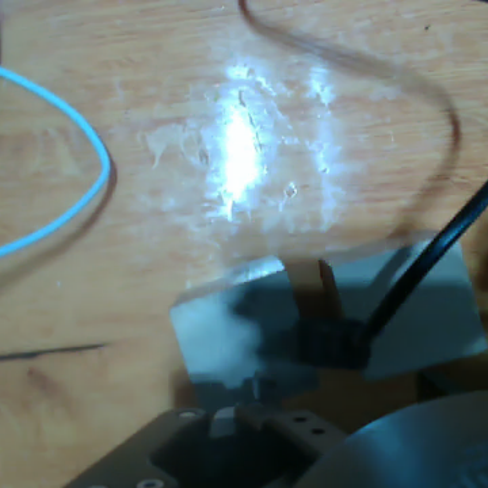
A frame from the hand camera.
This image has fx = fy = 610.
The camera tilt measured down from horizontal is 87 degrees.
